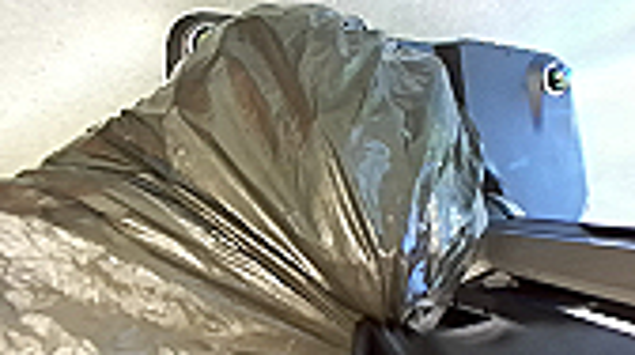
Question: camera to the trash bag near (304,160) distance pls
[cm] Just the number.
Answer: 13.5

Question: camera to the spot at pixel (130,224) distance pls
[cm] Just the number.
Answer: 14.1

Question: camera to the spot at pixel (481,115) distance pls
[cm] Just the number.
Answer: 49.6

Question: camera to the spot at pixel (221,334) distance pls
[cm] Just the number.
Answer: 13.1

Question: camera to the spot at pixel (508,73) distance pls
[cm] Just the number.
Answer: 53.2

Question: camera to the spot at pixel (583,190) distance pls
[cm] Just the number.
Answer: 58.0

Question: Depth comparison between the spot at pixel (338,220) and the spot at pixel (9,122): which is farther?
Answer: spot at pixel (9,122)

